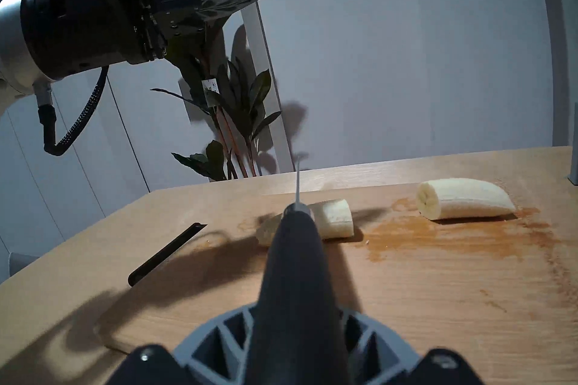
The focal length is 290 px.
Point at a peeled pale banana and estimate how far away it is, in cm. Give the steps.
Position in the image: (443, 198)
Edges: (416, 200), (508, 195)
Size in pixels = √((508 − 416)² + (200 − 195)²) = 92 px
True size ≈ 7.1 cm
Distance from the camera = focal length × true size ÷ size in pixels = 290 × 7.1 ÷ 92 = 22.4 cm
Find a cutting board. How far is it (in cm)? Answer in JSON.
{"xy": [548, 298], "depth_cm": 13.9}
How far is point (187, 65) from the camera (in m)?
1.259
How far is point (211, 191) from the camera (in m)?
0.564
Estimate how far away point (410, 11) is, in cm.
122.0
